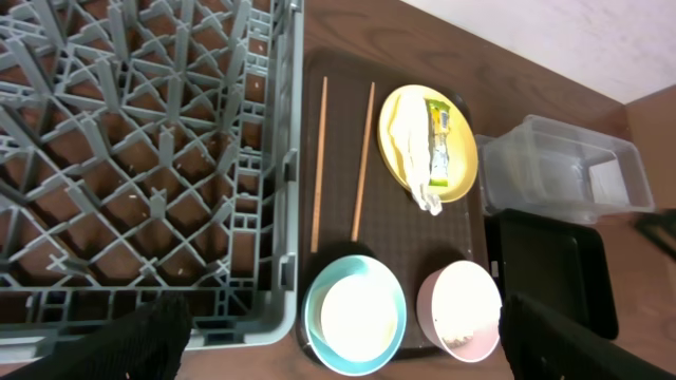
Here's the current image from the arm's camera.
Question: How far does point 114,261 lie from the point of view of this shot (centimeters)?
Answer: Somewhere near 30.5 centimeters.

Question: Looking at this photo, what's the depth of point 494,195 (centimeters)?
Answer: 55.4 centimeters or so.

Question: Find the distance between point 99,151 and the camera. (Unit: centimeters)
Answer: Looks like 30.0 centimeters.

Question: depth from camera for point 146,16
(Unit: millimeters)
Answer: 373 millimeters from the camera.

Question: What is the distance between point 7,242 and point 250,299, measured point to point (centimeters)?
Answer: About 20.2 centimeters, straight-line.

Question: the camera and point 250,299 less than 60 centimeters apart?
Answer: Yes

